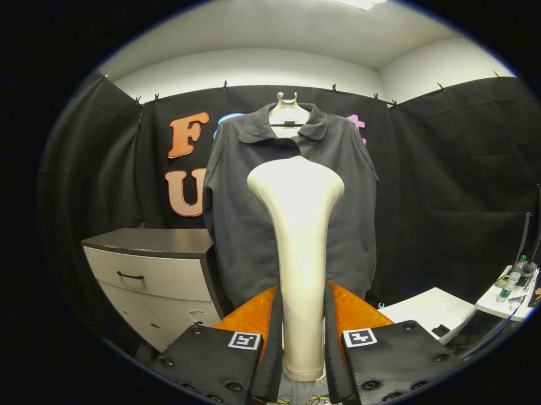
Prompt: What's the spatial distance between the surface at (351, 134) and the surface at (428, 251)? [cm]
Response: Straight line: 108.3 cm.

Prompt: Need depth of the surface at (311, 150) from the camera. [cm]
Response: That's 45.8 cm.

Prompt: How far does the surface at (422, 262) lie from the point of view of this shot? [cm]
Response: 87.8 cm.

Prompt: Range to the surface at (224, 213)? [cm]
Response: Maybe 42.7 cm.

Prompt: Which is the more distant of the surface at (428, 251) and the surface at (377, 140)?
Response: The surface at (377, 140), by depth.

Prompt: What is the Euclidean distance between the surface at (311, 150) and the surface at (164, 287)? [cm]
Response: Around 60.3 cm.

